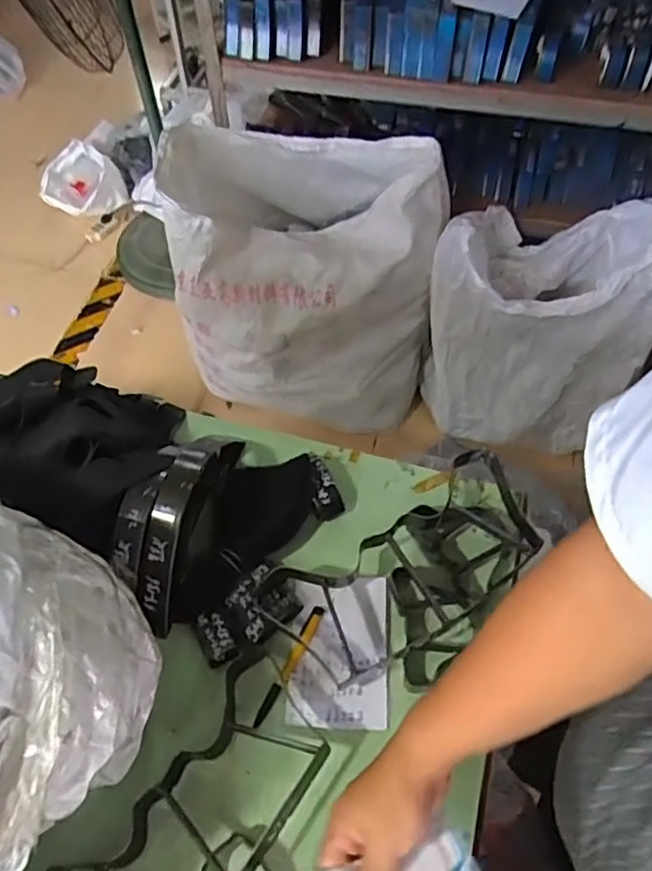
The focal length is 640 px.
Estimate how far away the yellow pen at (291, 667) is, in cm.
67.6
